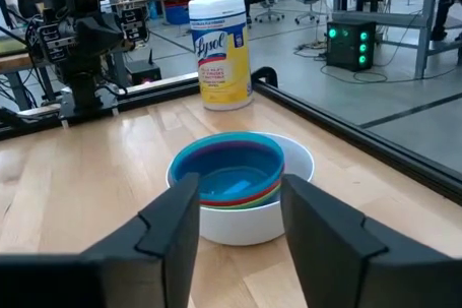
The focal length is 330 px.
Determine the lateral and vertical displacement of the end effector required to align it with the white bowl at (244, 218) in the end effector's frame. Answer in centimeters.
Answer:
1.7 centimeters to the right / 12.0 centimeters down.
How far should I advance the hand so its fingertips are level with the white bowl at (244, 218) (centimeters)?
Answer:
15.7 centimeters.
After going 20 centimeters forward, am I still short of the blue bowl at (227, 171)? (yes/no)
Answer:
Yes.
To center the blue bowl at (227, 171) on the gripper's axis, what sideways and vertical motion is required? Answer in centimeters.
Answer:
0.6 centimeters to the right / 12.3 centimeters down.
